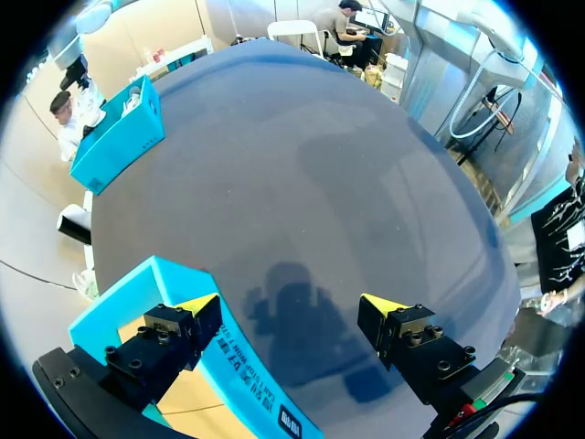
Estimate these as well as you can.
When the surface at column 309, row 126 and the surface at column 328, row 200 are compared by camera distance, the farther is the surface at column 309, row 126.
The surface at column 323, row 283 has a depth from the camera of 286 millimetres.
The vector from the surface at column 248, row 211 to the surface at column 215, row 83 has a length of 536 millimetres.
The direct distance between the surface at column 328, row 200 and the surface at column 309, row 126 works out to 194 millimetres.
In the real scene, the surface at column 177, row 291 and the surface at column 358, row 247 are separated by 269 millimetres, point to point.
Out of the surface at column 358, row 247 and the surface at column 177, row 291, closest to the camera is the surface at column 177, row 291.
